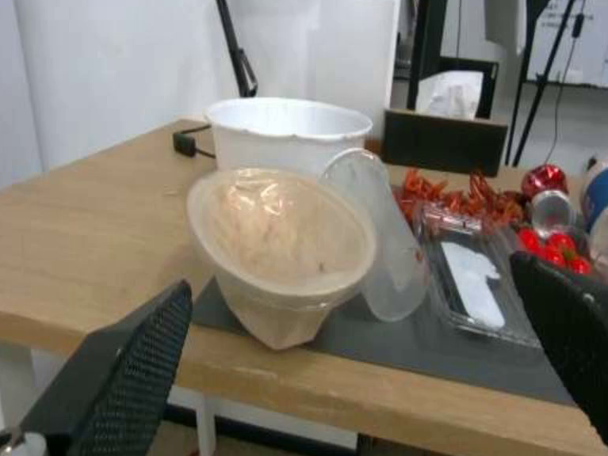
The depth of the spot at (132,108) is 93cm.
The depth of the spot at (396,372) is 27cm.
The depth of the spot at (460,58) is 238cm.
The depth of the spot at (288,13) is 80cm.
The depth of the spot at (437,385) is 26cm.
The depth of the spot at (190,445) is 111cm.
